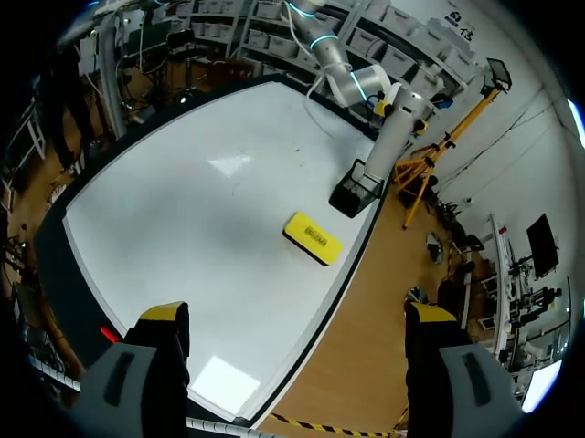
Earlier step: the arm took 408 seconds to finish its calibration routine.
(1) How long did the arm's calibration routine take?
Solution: The calibration routine took 408 seconds.
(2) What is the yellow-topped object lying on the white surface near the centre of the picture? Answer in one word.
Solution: Eraser
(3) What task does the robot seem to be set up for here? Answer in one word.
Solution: Wiping
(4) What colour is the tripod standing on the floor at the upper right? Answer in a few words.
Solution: Yellow with some black
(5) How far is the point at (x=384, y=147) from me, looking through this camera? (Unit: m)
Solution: ~0.284 meters
